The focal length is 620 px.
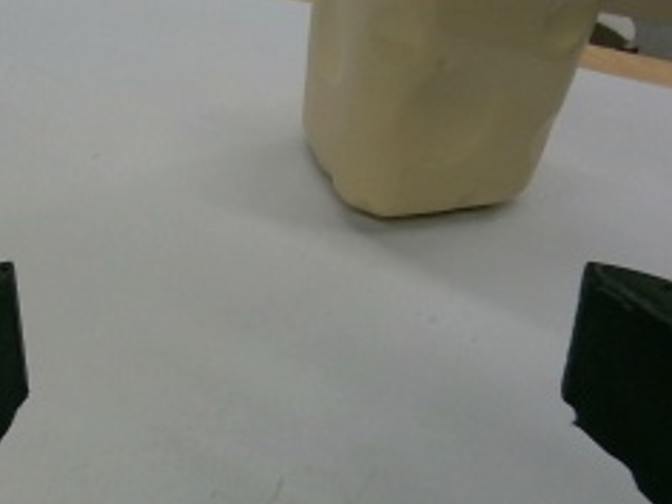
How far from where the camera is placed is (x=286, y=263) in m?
0.227

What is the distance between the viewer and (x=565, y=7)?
0.676 ft

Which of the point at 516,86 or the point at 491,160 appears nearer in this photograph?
the point at 516,86

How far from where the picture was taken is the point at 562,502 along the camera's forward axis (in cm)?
17.1

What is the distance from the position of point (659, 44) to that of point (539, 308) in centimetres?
195.3

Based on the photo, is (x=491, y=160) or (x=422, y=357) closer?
(x=422, y=357)

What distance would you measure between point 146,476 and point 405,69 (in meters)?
0.146

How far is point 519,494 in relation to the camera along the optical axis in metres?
0.171

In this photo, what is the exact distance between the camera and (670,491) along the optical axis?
8.2 centimetres

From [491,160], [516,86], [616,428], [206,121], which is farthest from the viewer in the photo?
[206,121]

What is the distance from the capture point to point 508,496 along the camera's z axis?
0.170 m

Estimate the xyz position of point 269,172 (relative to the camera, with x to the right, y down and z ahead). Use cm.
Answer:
(-3.0, -3.5, 26.9)

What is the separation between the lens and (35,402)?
16.9 centimetres

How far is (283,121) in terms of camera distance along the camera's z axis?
304mm

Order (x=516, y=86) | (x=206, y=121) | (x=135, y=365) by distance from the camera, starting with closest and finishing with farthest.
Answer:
(x=135, y=365), (x=516, y=86), (x=206, y=121)

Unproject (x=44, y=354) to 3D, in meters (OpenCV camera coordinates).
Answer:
(-0.091, 0.032, 0.182)

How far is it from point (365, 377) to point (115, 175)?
0.141 m

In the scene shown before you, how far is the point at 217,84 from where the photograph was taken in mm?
327

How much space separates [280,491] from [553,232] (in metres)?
0.155

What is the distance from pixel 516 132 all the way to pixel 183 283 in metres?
0.132

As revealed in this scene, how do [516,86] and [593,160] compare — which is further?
[593,160]

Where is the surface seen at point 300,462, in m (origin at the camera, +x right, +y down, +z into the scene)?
(-0.010, 0.057, 0.168)
